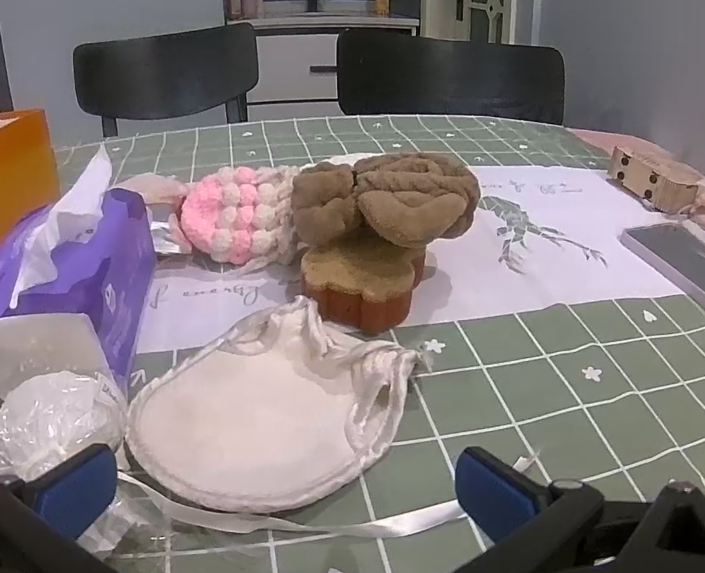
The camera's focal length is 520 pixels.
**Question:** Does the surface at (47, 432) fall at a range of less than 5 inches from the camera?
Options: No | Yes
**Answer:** No

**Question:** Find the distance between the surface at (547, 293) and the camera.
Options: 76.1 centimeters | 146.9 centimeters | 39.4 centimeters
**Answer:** 39.4 centimeters

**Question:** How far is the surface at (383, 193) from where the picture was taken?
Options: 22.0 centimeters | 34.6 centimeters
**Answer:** 34.6 centimeters

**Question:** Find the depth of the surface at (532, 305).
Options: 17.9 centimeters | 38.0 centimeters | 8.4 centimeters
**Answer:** 38.0 centimeters

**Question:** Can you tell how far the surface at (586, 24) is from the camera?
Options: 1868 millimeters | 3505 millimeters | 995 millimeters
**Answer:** 995 millimeters

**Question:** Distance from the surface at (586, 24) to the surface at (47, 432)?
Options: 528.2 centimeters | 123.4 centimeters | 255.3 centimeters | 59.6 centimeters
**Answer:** 123.4 centimeters

